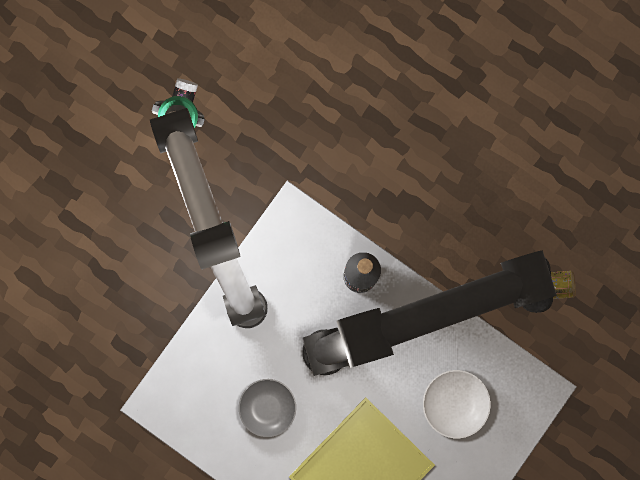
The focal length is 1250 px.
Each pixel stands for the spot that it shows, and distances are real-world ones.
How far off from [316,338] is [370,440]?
0.322 metres

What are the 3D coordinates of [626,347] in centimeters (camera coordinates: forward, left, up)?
(366.4, -89.5, -31.4)

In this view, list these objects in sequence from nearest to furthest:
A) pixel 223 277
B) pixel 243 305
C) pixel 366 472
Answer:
1. pixel 223 277
2. pixel 243 305
3. pixel 366 472

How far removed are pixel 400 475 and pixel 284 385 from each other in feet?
1.070

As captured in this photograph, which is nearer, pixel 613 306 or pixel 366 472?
pixel 366 472

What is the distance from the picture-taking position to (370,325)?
6.964 ft

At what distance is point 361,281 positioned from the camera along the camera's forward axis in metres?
2.618

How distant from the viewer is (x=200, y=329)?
2820 mm

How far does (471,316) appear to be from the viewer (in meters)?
2.182

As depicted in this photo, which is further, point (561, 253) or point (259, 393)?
point (561, 253)

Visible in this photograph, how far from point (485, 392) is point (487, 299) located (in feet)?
2.137

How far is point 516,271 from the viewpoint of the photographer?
2.191 m

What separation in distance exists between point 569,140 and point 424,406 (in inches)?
49.91

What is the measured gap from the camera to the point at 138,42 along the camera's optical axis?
12.302ft

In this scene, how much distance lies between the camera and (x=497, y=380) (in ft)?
9.221

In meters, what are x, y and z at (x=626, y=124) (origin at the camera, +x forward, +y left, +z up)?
(3.729, -0.911, 0.343)

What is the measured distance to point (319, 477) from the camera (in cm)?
278.6

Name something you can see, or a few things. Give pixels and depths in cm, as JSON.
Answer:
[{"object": "bottle", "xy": [362, 272], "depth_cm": 253.2}]
